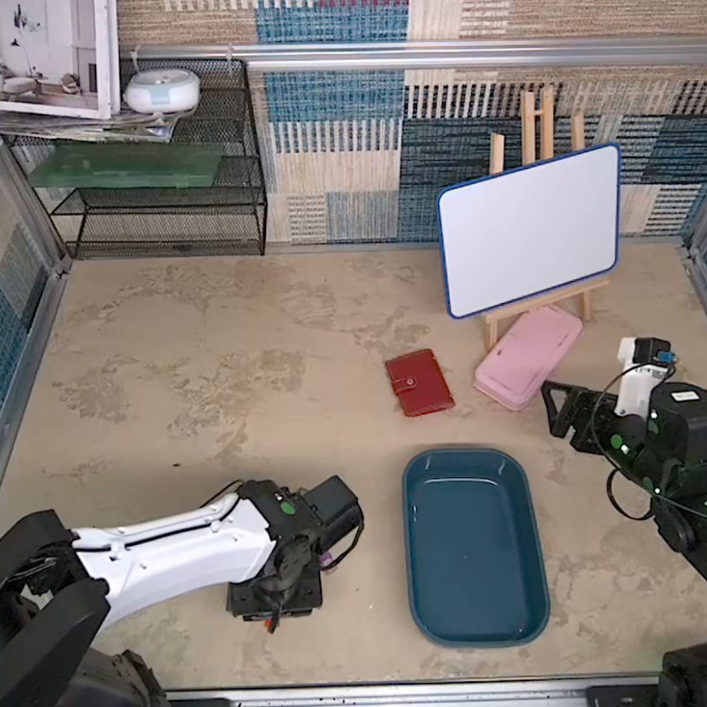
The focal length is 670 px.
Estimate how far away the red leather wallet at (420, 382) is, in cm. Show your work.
Actual size ≈ 10.4 cm
Endpoints: (408, 353), (433, 412)
Apparent size = √((433 - 408)² + (412 - 353)²) = 64 px
Depth = focal length × actual size / apparent size = 670 × 10.4 / 64 = 108.9 cm
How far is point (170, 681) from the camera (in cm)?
79.2
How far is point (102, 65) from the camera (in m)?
0.829
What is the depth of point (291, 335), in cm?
113.4
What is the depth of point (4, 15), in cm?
80.7
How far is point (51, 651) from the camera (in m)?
0.420
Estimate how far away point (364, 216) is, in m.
1.227
